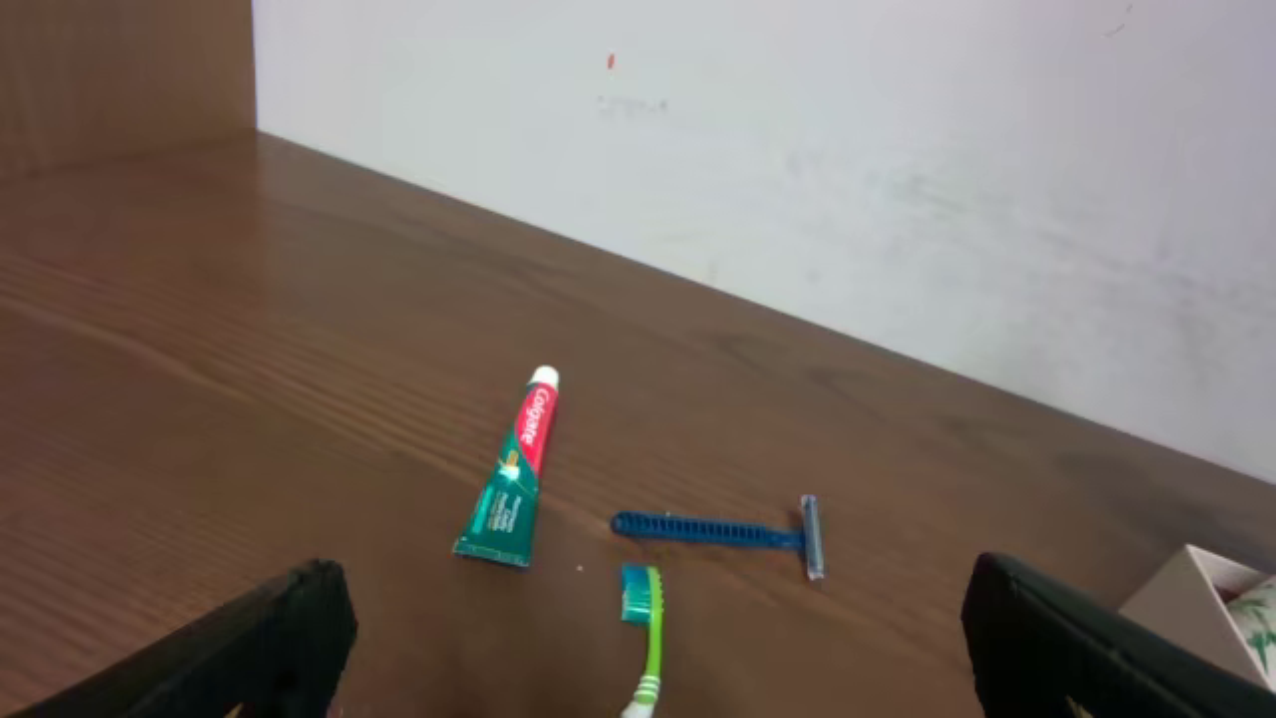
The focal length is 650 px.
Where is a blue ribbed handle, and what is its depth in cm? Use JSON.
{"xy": [635, 525], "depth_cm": 33.1}
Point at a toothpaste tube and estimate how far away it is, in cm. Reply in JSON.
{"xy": [493, 539], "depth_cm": 29.6}
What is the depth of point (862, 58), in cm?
50.7
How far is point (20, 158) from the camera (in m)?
0.479
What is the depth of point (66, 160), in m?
0.508
